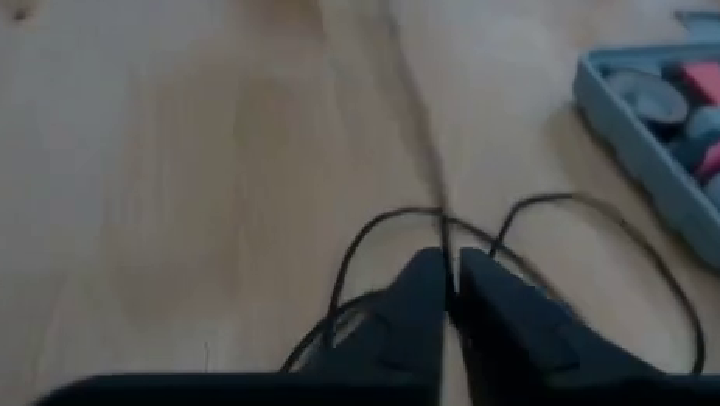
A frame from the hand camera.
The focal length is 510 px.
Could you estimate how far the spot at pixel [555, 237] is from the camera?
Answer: 0.193 m.
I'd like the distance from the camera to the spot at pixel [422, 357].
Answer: 0.061 m.
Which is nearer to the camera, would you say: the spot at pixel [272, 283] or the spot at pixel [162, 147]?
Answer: The spot at pixel [272, 283].
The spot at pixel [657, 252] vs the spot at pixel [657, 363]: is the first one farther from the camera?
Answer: Yes.
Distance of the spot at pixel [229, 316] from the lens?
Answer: 0.159 m.
